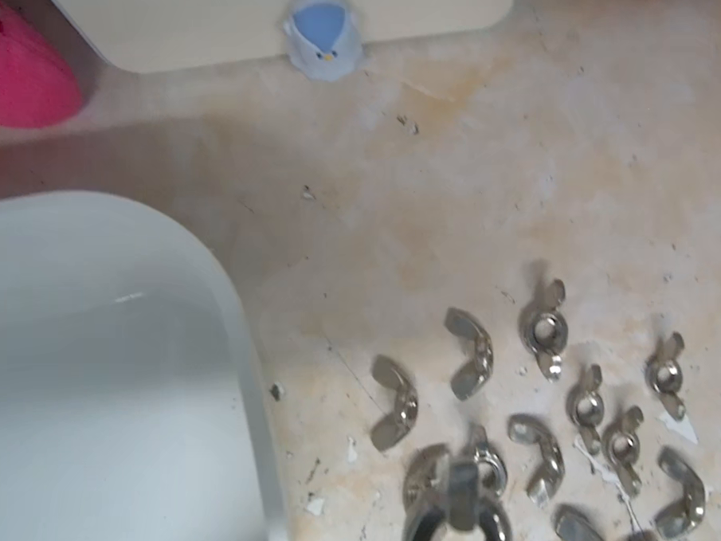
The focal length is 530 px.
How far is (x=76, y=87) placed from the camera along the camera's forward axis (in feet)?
0.77

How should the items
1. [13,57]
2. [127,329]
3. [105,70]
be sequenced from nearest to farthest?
[13,57] < [127,329] < [105,70]

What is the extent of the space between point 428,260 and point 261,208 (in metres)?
0.07

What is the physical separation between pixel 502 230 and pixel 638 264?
0.214 feet

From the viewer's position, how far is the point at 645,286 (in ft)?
0.73

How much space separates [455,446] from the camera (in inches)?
8.57

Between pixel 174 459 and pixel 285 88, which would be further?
pixel 285 88

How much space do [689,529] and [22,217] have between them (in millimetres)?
258

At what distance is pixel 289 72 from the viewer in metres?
0.25

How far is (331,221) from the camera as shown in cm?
24.0

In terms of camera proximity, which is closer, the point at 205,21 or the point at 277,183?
the point at 205,21

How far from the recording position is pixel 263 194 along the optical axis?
0.800 feet

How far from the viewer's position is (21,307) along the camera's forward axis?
0.755 ft

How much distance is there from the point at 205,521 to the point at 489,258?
15.1cm

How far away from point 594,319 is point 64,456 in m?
0.22

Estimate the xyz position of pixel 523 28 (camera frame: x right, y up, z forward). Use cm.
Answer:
(7.8, 10.8, 25.2)

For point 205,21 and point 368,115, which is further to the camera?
point 368,115

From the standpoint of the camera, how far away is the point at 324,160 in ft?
0.81

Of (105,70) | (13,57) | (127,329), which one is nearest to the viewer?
(13,57)

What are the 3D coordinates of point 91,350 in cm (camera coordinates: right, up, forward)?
(-10.1, -3.0, 23.4)

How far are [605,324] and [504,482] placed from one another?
0.08 m

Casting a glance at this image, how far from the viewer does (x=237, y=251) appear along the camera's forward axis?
24.0 cm

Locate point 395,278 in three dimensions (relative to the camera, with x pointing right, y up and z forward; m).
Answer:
(0.016, -0.004, 0.233)
